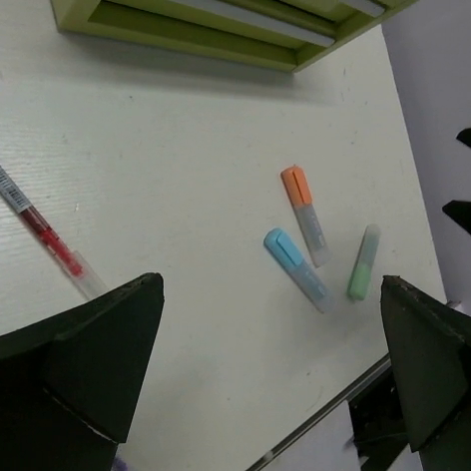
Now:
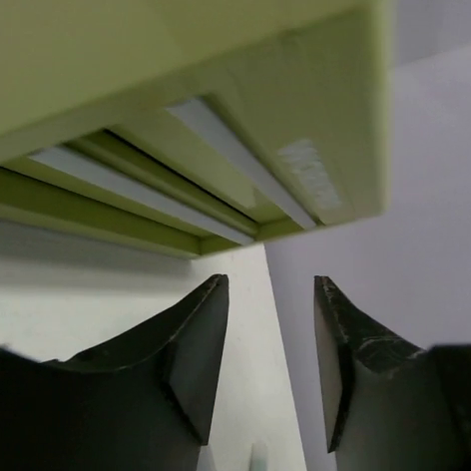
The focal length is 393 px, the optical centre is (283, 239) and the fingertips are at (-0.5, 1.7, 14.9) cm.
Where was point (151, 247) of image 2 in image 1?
[251, 61]
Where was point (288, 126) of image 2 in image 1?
out of view
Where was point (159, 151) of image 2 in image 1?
out of view
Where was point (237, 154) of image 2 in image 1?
out of view
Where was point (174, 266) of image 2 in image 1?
[278, 78]
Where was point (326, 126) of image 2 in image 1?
out of view
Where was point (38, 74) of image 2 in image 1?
out of view
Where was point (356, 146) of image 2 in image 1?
out of view
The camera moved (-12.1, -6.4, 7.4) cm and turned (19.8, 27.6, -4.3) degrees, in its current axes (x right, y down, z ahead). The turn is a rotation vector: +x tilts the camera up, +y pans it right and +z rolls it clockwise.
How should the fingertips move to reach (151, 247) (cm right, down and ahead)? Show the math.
In image 1: (251, 61)
Lens distortion: small
Without the rotation = (251, 61) rotated by (-19.8, -27.6, 4.3) degrees = (58, 185)
Disparity in x = 58 - 151 = -93 px
Pixels from centre = 58 - 283 = -225 px
Depth = (focal length * move right - pixels from centre * move ahead) / disparity = (393 * (-12.1) - (-225) * 7.4) / (-93) = (-4755.3 - (-1665)) / (-93) = -3090.3 / (-93) = 33.2 cm
Right of the camera = (x - centre x) * depth / focal length = (151 - 283) * 33.2 / 393 = -11.2 cm
Down from the camera = (y - centre y) * depth / focal length = (247 - 239) * 33.2 / 393 = 0.7 cm
Offset = (right, down, depth) - fingertips = (-11.2, 0.7, 33.2) - (-0.5, 1.7, 14.9) = (-10.7, -1.0, 18.3) cm
Between the fingers? no
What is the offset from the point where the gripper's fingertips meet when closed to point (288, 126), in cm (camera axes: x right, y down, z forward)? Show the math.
In image 1: out of view, so can't triangulate
Estimated depth ≈ 16.8 cm
Right of the camera = (x - centre x) * depth / focal length = (288 - 283) * 16.8 / 393 = 0.2 cm
Down from the camera = (y - centre y) * depth / focal length = (126 - 239) * 16.8 / 393 = -4.8 cm
Offset = (right, down, depth) - fingertips = (0.2, -4.8, 16.8) - (-0.5, 1.7, 14.9) = (0.7, -6.5, 1.9) cm
Between the fingers? no
